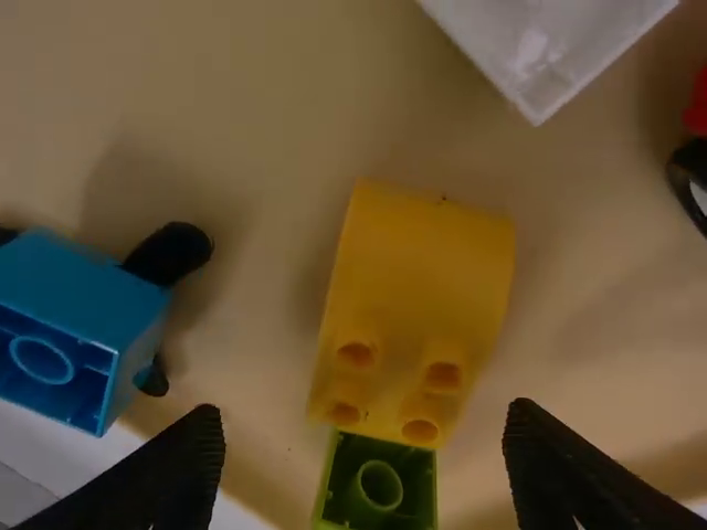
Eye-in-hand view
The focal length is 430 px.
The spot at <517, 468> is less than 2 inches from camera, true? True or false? False
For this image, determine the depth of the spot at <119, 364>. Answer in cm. 9.3
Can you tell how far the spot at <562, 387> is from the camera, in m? 0.111
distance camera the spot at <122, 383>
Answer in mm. 101
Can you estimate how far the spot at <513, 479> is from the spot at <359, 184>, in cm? 7.0
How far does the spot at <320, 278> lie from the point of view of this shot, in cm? 10.3
